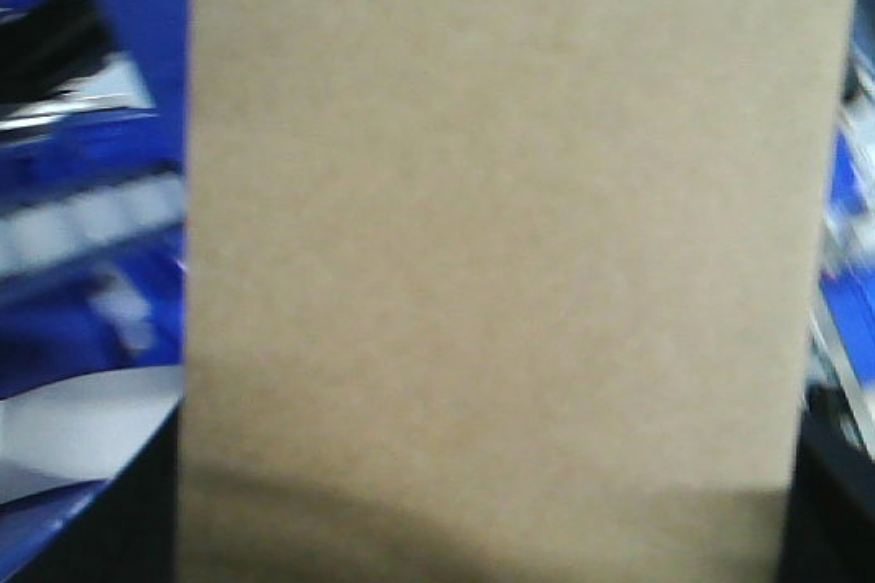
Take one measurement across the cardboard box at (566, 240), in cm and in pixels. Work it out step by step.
Physical span ≈ 6.6 cm
Opposite edges: (190, 231), (818, 247)
Span in pixels = √((818 − 190)² + (247 − 231)²) = 628 px
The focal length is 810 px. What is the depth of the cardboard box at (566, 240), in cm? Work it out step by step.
Depth = focal length × physical span / span in pixels = 810 × 6.6 / 628 = 8.5 cm
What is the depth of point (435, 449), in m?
0.088
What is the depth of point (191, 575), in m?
0.092
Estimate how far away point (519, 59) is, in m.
0.082
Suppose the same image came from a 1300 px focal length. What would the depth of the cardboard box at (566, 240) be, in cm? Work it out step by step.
Depth = focal length × physical span / span in pixels = 1300 × 6.6 / 628 = 13.7 cm
